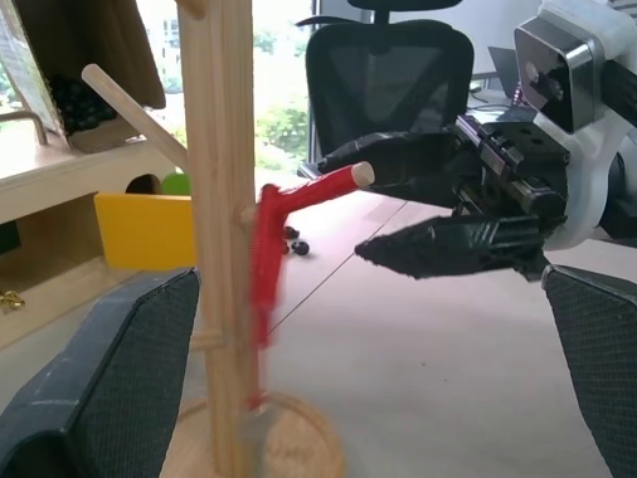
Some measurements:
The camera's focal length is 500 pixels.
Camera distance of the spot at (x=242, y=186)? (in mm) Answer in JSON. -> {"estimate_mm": 199}
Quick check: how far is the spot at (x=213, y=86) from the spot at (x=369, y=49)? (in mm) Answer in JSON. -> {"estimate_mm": 1145}
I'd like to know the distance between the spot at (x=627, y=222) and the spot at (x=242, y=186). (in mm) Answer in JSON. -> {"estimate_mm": 185}
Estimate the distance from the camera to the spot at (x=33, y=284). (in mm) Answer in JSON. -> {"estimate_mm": 438}
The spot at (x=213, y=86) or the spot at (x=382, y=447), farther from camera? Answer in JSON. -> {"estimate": "spot at (x=382, y=447)"}
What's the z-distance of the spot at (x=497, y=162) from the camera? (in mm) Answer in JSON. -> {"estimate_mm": 230}
